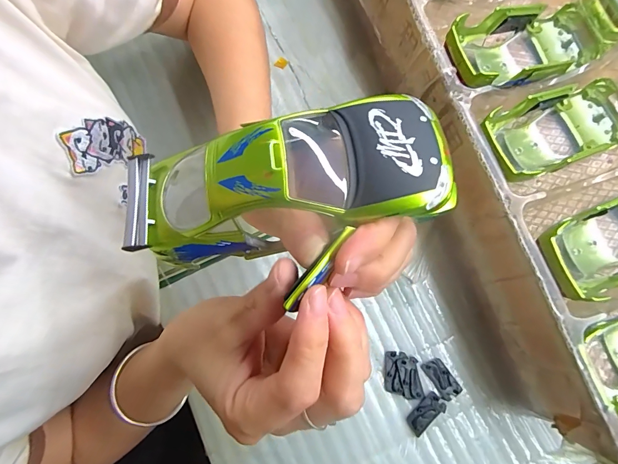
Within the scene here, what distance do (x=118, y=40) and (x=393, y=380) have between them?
0.333m

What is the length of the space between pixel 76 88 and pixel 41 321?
0.135m

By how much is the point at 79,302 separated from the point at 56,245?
3.6 cm

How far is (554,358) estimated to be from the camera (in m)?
0.219

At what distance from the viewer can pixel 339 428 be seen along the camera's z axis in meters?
0.286

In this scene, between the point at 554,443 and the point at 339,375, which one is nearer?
the point at 339,375

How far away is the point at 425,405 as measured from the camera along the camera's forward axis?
0.943ft

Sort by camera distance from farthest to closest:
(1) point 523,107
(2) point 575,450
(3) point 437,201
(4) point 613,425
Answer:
(2) point 575,450 > (1) point 523,107 > (4) point 613,425 > (3) point 437,201

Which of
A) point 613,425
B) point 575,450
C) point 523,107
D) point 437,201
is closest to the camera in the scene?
point 437,201

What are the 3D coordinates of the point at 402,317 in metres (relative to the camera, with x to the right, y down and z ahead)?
(0.080, 0.074, 0.302)

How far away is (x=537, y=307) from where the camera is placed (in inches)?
8.69

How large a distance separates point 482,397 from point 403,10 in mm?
311

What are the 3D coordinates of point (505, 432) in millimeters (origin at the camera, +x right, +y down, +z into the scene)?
(159, 162, 284)

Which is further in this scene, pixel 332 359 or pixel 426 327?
pixel 426 327

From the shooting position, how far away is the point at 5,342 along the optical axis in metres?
0.175

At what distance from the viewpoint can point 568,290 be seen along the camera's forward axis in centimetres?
21.9

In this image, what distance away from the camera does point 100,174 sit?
225 mm

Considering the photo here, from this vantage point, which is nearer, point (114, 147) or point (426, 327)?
point (114, 147)

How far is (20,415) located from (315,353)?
7.17 inches

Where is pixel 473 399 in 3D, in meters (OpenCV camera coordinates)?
(0.135, 0.138, 0.289)

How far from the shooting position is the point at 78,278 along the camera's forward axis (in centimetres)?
20.6

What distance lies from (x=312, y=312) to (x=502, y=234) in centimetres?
17.0

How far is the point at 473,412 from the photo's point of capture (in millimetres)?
287
